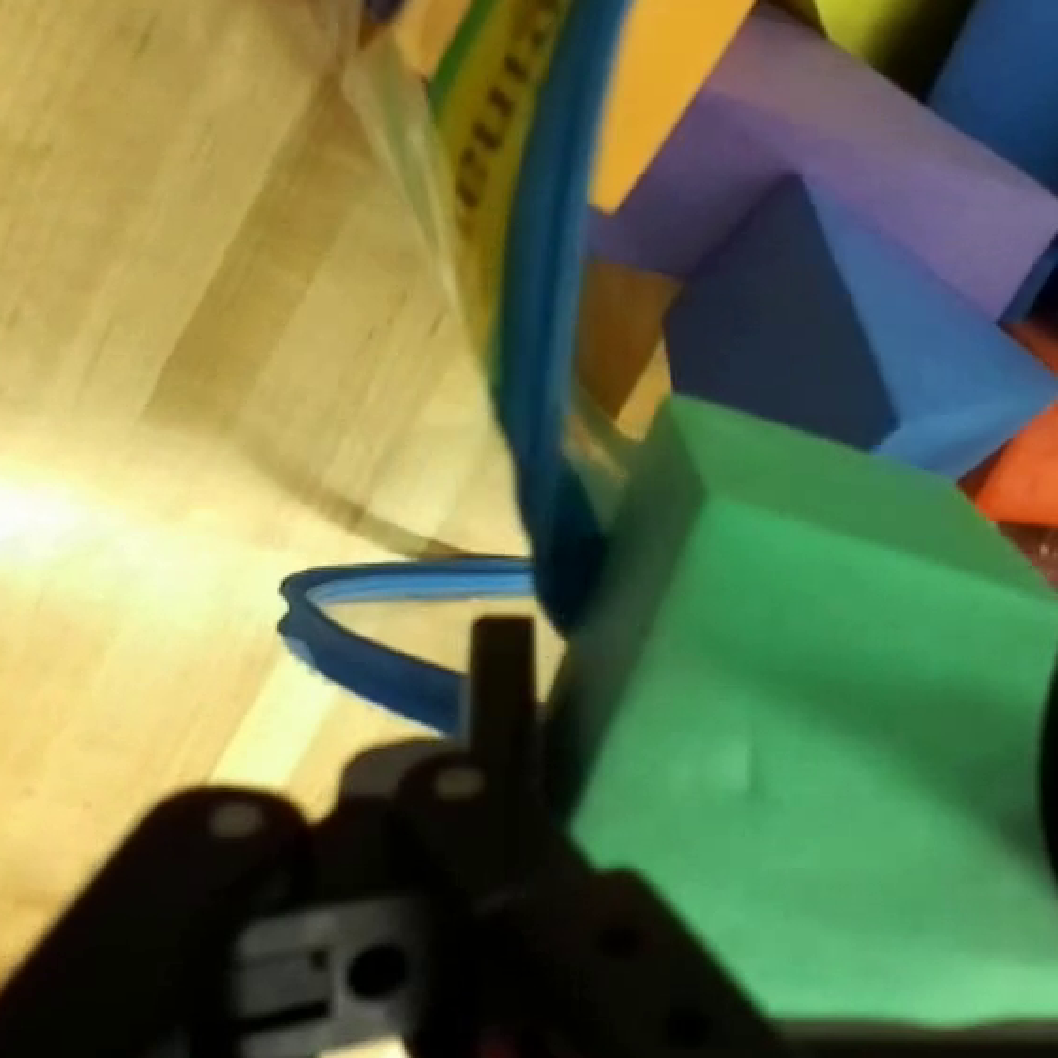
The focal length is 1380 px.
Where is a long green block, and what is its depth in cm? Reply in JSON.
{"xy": [821, 815], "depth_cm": 13.5}
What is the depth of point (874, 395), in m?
0.223
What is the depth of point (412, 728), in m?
0.471
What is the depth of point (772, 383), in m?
0.247
